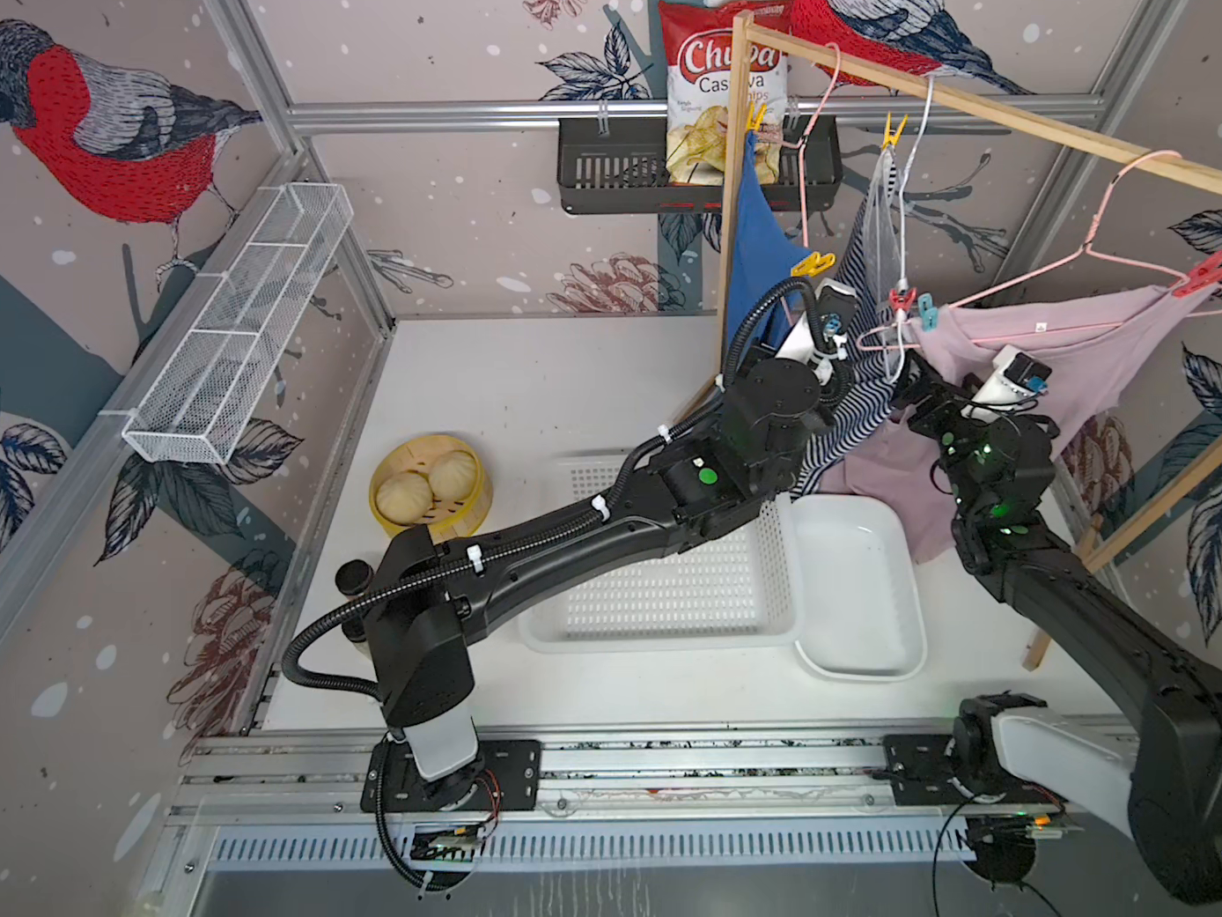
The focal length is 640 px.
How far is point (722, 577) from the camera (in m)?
0.901
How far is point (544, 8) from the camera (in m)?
0.875
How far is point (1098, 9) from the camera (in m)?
0.858
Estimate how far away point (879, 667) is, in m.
0.825
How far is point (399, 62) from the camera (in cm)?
90.8
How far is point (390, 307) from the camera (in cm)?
126.3
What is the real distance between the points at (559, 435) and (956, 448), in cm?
60.9
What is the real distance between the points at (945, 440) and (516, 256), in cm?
79.9
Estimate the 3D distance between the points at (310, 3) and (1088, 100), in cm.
110.2
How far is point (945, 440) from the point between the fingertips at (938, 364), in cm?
12.9
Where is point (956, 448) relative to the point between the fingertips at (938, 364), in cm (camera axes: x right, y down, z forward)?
-2.5, 9.4, -10.3
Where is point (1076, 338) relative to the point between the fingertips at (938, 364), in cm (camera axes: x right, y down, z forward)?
10.6, -2.7, -10.5
